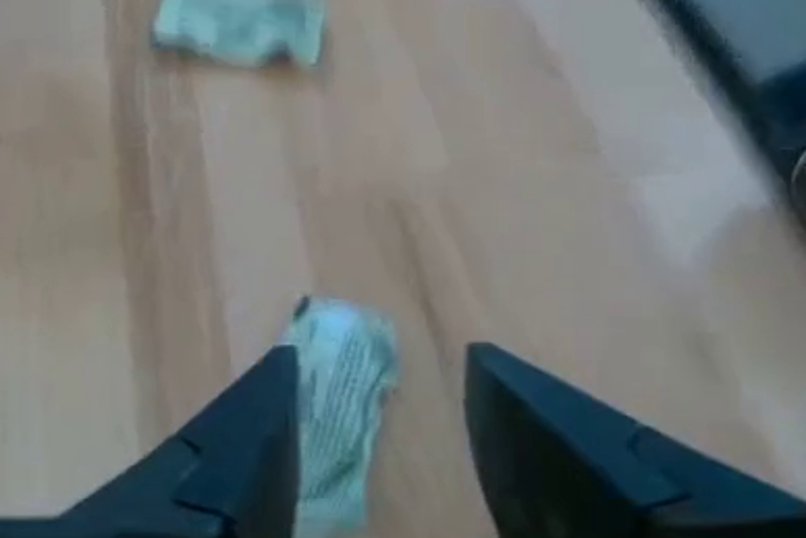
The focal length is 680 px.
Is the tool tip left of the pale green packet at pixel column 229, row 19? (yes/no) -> no
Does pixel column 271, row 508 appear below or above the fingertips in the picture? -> below
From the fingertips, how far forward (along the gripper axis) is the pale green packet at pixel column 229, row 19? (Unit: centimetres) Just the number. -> 12.7
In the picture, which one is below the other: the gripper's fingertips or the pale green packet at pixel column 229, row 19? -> the gripper's fingertips
